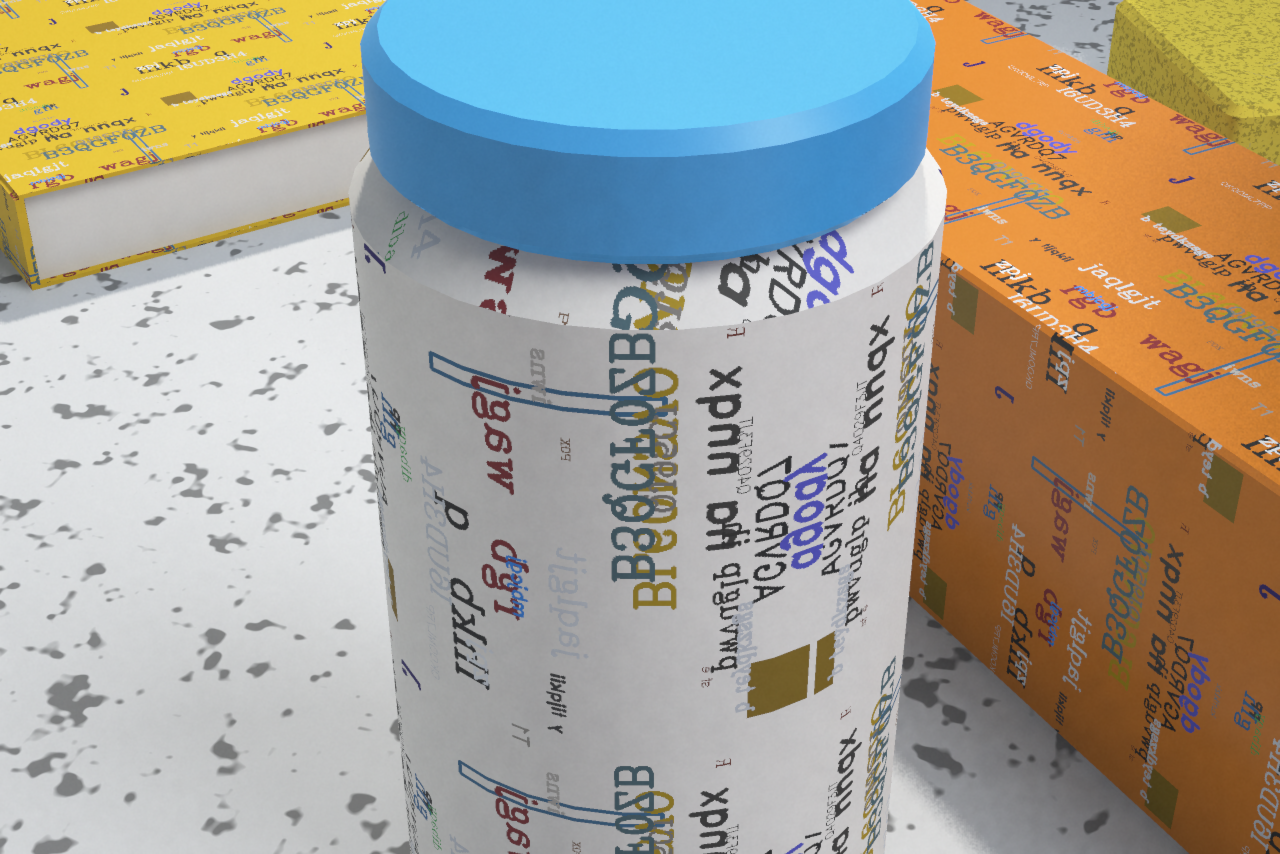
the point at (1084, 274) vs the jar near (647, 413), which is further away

the point at (1084, 274)

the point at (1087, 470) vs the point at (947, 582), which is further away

the point at (947, 582)

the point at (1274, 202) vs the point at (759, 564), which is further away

the point at (1274, 202)

